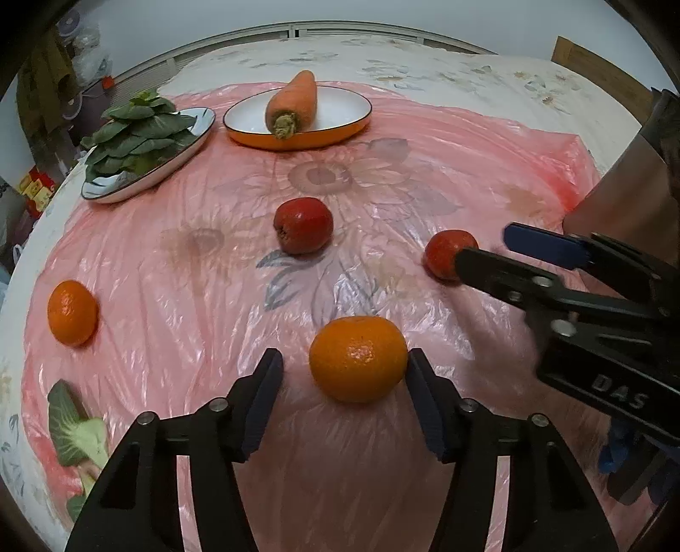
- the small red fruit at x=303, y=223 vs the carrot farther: the carrot
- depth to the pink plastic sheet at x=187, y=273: 14.2 cm
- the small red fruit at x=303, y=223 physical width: 3.3 cm
